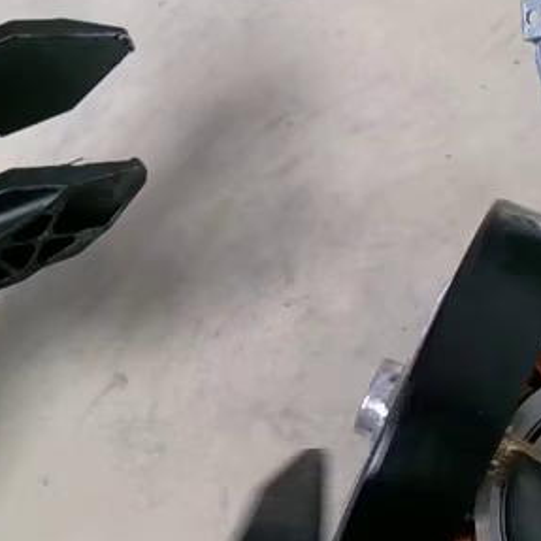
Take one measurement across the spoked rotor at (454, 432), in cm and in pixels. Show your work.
True size ~ 1.3 cm
Edges: (391, 401), (491, 450)
Size in the image = sqrt((491 - 391)**2 + (450 - 401)**2) = 111 px
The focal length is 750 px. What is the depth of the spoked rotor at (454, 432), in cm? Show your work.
Depth = focal length * true size / size in the image = 750 * 1.3 / 111 = 8.8 cm
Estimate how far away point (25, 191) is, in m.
0.169
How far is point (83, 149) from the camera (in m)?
0.297
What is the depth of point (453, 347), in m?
0.089
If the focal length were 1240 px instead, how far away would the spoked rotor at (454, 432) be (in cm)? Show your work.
Depth = focal length * true size / size in the image = 1240 * 1.3 / 111 = 14.5 cm
